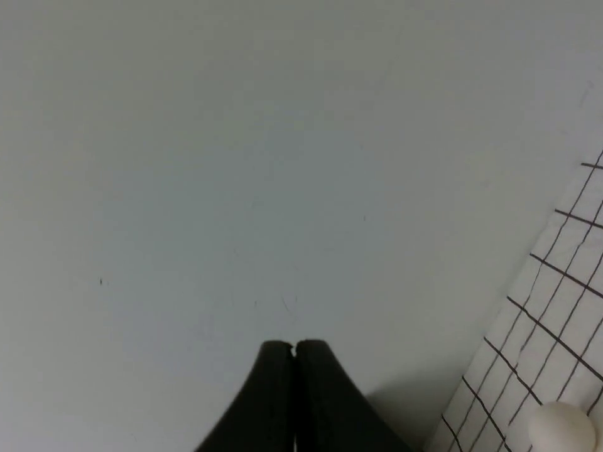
Prompt: Depth reading at pixel (252, 321)?
Response: 0.611 m

Prompt: Judge whether pixel (530, 172) lies more than 0.3 m away from the camera.
Response: yes

Prompt: Please tell me the depth of pixel (544, 58) as seen from the camera.
Response: 0.536 m

Prompt: Which of pixel (39, 422) or pixel (597, 52) is the shorter distance from the camera?
Response: pixel (597, 52)

Prompt: I want to know how far pixel (352, 234) is from the camera.
Response: 0.584 m

Prompt: Checking: how far is pixel (78, 295) from my camera right now?
Response: 0.606 m

Prompt: Please give distance of pixel (39, 422) from pixel (597, 52).
Response: 0.697 m

